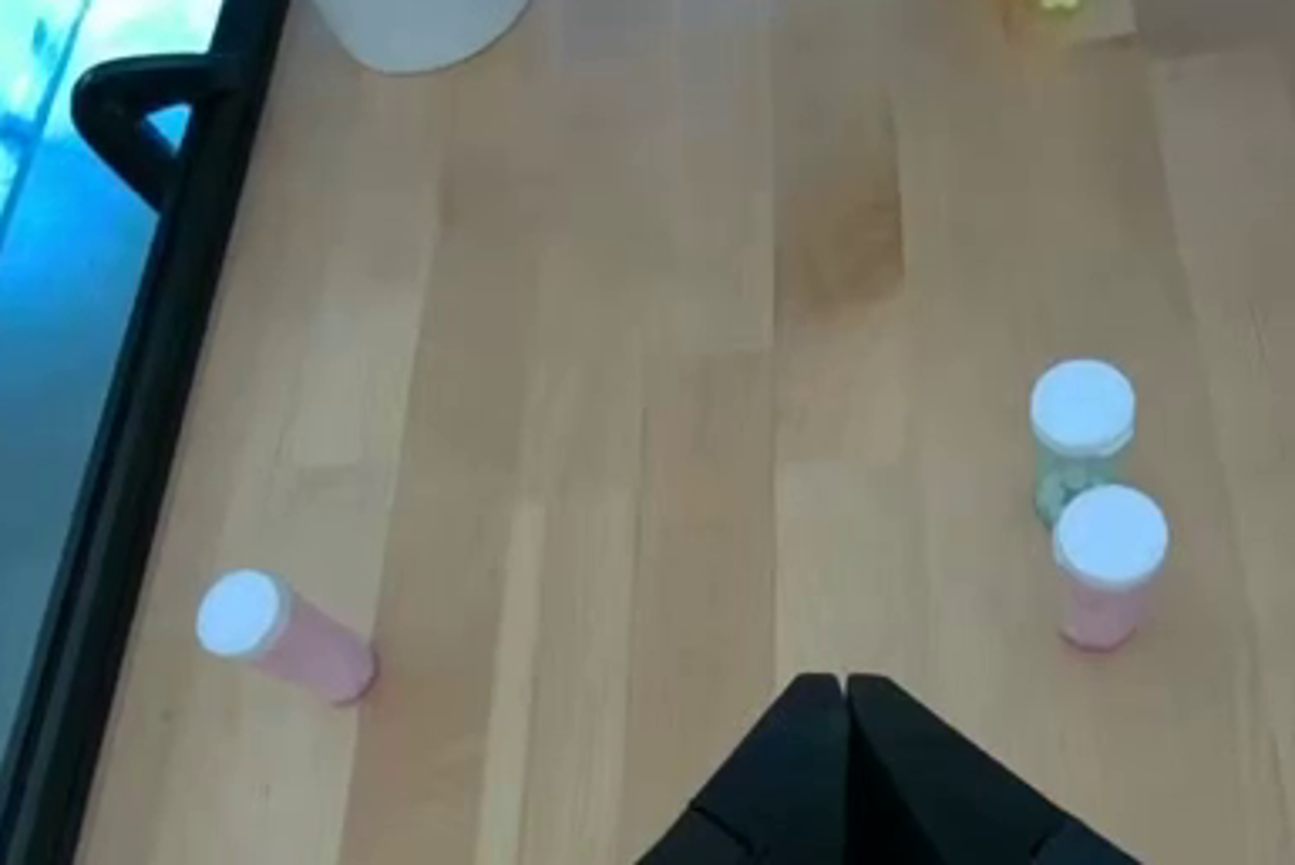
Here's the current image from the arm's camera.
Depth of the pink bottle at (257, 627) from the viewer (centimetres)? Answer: 31.2 cm
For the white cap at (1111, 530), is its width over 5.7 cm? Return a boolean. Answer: false
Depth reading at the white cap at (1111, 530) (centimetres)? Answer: 27.0 cm
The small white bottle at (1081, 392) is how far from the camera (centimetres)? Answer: 28.6 cm
